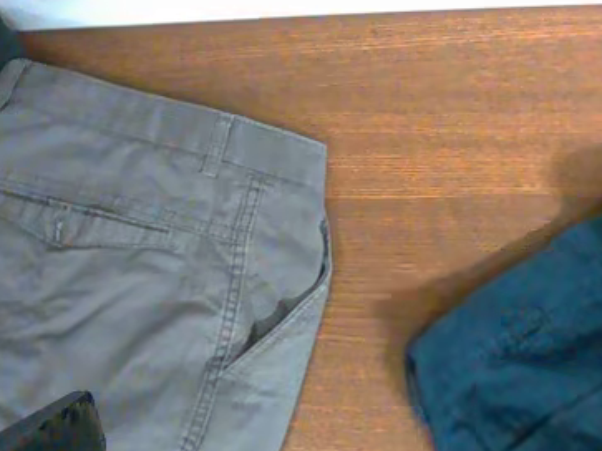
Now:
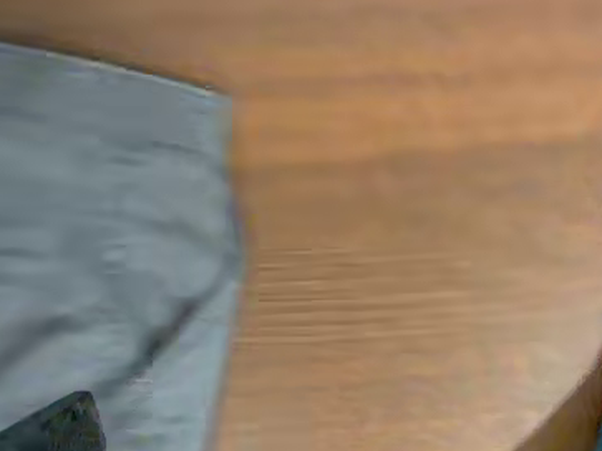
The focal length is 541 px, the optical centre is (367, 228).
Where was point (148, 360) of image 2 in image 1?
[254, 344]
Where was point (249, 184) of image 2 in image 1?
[340, 213]
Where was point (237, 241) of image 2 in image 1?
[329, 256]
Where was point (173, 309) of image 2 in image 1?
[277, 306]
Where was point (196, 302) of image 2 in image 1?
[296, 302]
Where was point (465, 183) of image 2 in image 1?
[510, 222]
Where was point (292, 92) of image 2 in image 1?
[378, 145]
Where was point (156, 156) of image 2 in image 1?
[273, 187]
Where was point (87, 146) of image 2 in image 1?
[222, 176]
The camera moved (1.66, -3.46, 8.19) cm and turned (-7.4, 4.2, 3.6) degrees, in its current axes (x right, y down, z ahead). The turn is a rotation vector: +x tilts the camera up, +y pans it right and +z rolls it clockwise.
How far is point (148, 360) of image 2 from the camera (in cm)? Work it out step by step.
Match in image 1: (254, 344)
Lens distortion: small
Corrected for the turn = (254, 344) rotated by (7.4, -4.2, -3.6) degrees = (220, 282)
Parallax in y = 282 - 360 = -78 px
Pixels from centre = 282 - 228 = 54 px
Depth = (focal length · move down - pixels from centre · move ahead) / parallax = (541 · (-3.46) - 54 · 8.19) / (-78) = (-1871.86 - 442.26) / (-78) = -2314.12 / (-78) = 29.7 cm
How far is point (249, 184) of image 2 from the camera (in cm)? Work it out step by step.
Match in image 1: (340, 213)
Lens distortion: small
Corrected for the turn = (340, 213) rotated by (7.4, -4.2, -3.6) degrees = (296, 145)
Parallax in x = 296 - 249 = 47 px
Pixels from centre = 296 - 367 = -71 px
Depth = (focal length · move right - pixels from centre · move ahead) / parallax = (541 · 1.66 - (-71) · 8.19) / 47 = (898.06 - (-581.49)) / 47 = 1479.55 / 47 = 31.5 cm
